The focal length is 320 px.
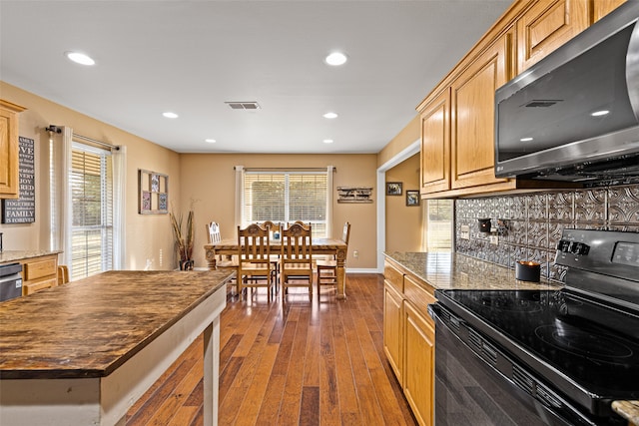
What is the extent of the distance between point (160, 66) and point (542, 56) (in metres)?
2.57

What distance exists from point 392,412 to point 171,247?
523 cm

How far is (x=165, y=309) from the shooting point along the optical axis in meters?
1.07

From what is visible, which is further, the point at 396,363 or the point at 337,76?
the point at 337,76

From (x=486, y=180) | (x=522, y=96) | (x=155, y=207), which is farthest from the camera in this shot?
(x=155, y=207)

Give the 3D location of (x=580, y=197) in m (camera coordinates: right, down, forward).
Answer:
(1.17, -0.07, 1.42)

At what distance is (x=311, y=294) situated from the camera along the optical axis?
4.24 meters

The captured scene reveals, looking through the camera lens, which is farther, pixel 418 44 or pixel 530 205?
pixel 418 44

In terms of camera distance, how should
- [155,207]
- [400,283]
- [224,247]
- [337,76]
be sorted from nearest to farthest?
[400,283], [337,76], [224,247], [155,207]

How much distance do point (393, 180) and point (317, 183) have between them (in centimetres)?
151

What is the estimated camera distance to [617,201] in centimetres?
124

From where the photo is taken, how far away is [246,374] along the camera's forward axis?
242cm

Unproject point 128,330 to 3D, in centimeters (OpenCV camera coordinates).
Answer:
(-52, 32, 86)

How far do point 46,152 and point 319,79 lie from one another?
9.64 ft

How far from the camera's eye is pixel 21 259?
2.47m

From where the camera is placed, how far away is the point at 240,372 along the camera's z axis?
2.45 m

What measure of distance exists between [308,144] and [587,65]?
4686 mm

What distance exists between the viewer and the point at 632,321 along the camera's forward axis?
1034mm

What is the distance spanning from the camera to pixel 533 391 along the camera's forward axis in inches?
29.4

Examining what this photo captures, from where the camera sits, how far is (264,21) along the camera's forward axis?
1957mm

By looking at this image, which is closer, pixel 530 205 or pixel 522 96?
pixel 522 96

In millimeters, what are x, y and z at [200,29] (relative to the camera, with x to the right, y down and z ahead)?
(-769, -1184, 2039)

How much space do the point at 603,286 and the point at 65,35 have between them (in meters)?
3.26
